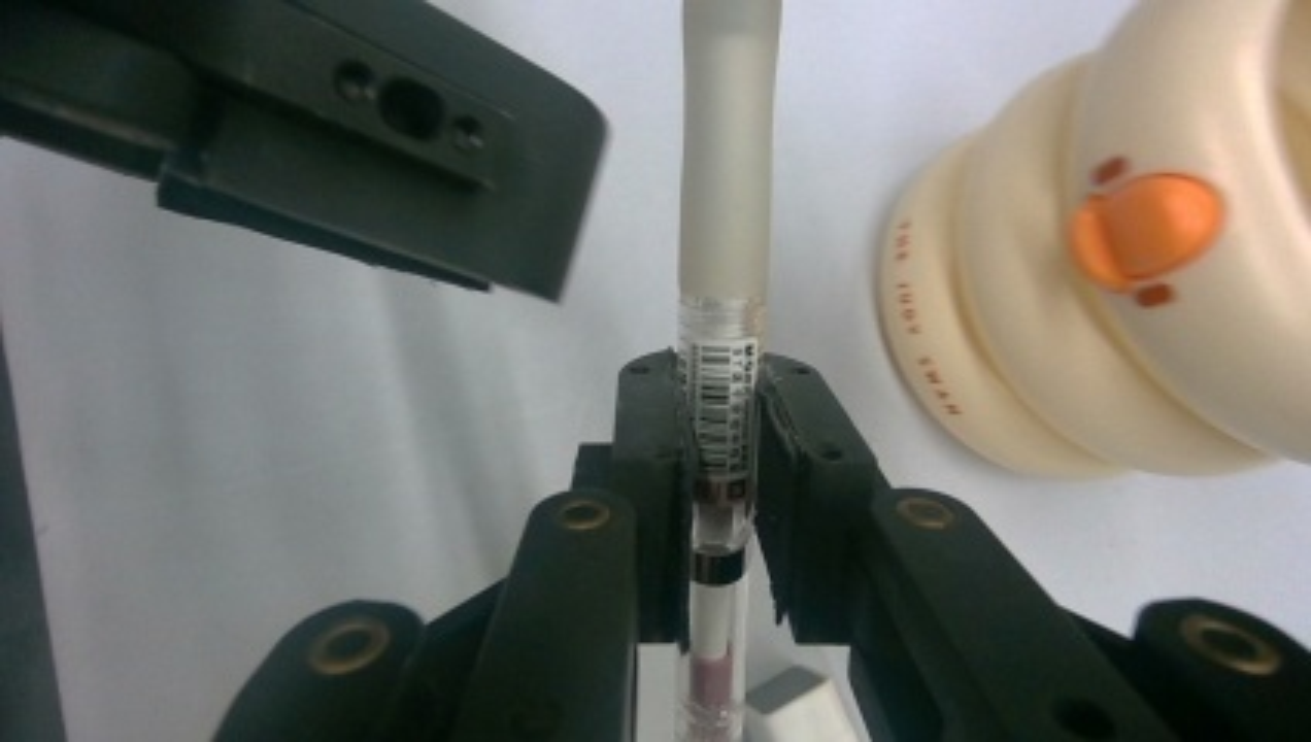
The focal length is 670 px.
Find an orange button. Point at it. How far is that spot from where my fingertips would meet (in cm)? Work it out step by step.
Where the fingertips would meet: at (707, 408), depth ≈ 11.2 cm
Orange button: at (1145, 227), depth ≈ 10.8 cm
Ahead = object depth - fingertip depth = 10.8 - 11.2 = -0.4 cm
Right of the fingertips ≈ 7.1 cm
Down from the fingertips ≈ -3.0 cm
Distance = √(ahead² + right² + down²) = √((-0.4)² + 7.1² + (-3.0)²) = 7.7 cm
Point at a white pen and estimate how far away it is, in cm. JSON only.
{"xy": [721, 310], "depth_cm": 7.9}
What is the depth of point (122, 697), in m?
0.138
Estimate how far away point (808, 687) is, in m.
0.153
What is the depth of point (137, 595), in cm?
14.2
